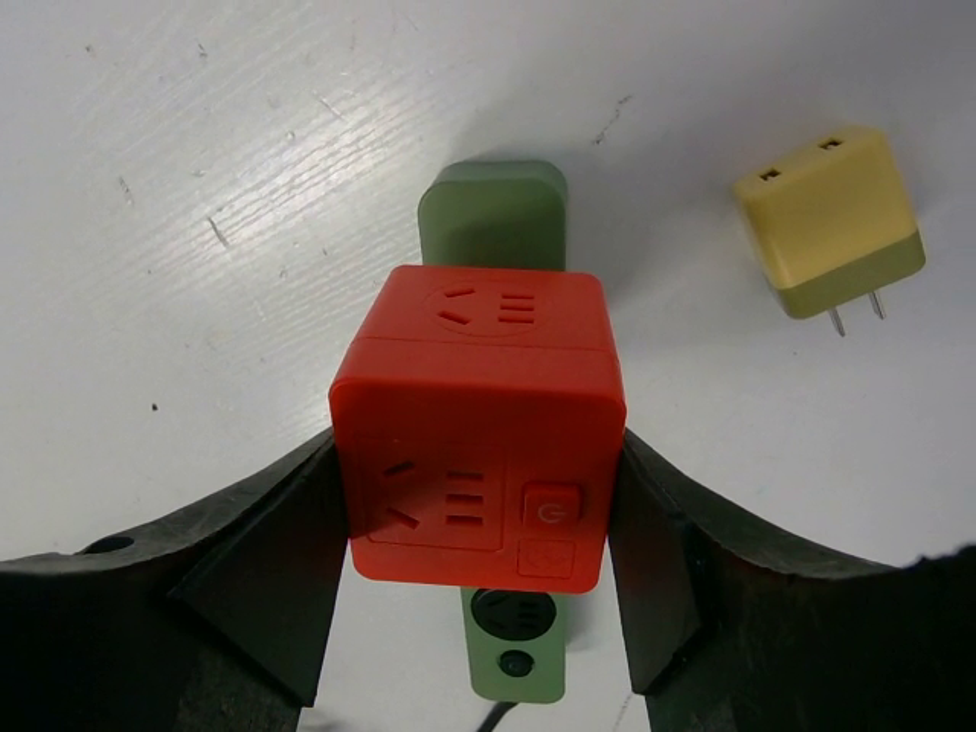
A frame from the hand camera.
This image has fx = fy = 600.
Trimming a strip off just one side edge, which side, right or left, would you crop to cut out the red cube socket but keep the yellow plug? Left.
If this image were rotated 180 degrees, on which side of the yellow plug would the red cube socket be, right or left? Right.
